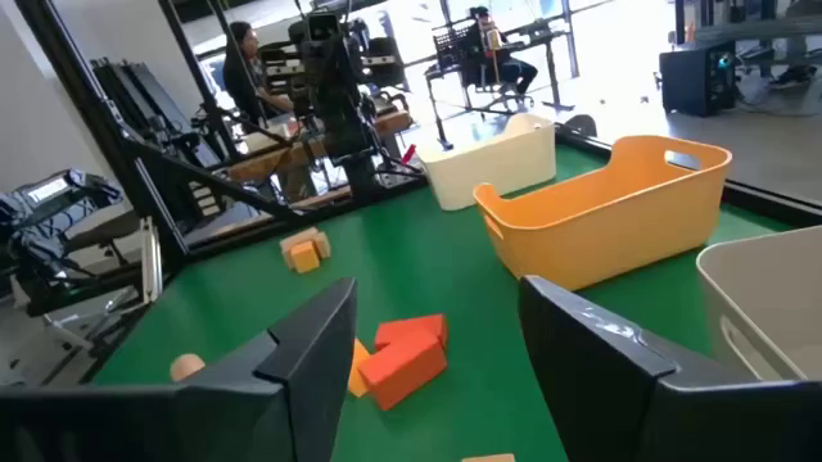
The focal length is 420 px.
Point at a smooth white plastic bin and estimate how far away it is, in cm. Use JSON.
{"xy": [509, 161], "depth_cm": 57.5}
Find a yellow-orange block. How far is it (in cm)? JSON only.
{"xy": [357, 389], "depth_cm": 32.6}
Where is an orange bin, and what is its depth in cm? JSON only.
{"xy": [629, 213], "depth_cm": 32.4}
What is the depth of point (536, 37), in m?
3.813
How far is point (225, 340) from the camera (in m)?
0.458
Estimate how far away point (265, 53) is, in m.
0.523
